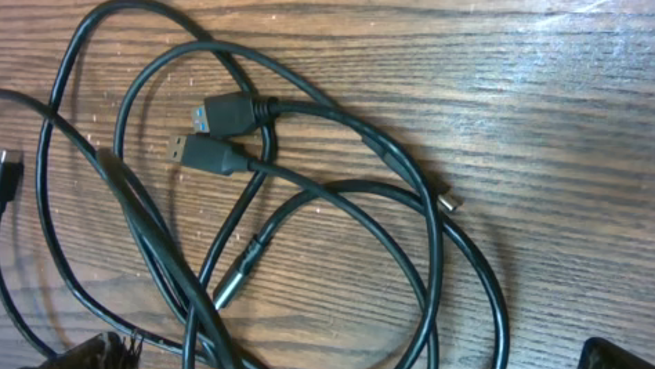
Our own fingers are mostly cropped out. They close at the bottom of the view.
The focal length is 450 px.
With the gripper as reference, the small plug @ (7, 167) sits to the left.
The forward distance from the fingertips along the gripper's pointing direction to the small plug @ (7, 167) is 15.5 centimeters.
